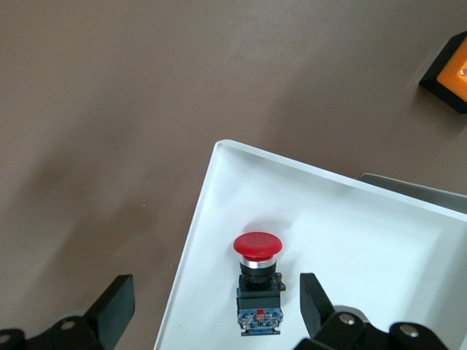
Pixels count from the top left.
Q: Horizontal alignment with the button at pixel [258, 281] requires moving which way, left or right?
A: Right.
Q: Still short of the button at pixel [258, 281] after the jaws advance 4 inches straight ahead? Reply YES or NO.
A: NO.
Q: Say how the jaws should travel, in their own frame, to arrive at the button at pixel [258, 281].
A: Right by 1.2 inches, then down by 1.2 inches, then forward by 2.1 inches.
